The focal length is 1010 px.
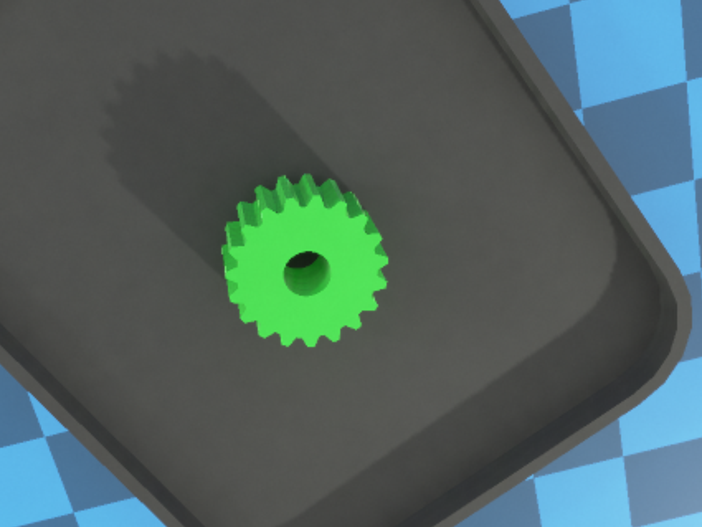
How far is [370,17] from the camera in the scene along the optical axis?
225 millimetres

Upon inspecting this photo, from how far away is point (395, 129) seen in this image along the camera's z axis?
0.770 ft

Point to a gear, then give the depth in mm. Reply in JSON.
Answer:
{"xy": [316, 284], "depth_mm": 232}

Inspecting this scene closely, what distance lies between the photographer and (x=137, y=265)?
0.774 ft

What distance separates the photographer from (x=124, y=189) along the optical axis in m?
0.229

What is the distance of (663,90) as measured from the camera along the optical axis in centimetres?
24.5

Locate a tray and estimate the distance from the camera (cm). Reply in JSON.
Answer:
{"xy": [129, 157], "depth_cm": 22.6}
